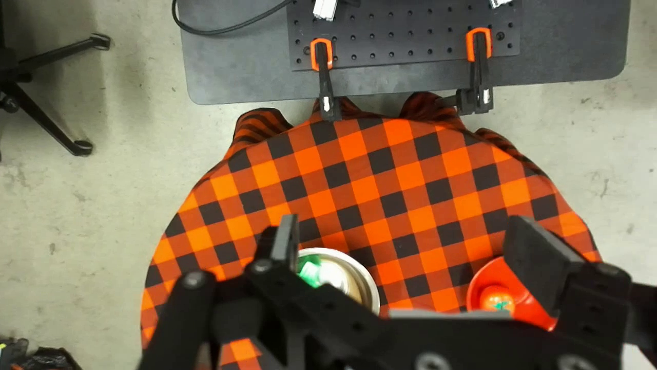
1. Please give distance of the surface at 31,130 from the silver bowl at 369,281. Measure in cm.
161.1 centimetres
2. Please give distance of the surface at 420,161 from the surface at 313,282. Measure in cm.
28.1 centimetres
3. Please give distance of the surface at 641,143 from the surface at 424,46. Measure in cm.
131.3 centimetres
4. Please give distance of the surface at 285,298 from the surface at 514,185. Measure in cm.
63.2 centimetres
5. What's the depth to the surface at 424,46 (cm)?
49.7 centimetres, roughly.
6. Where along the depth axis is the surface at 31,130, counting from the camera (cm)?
It's 152.9 centimetres away.
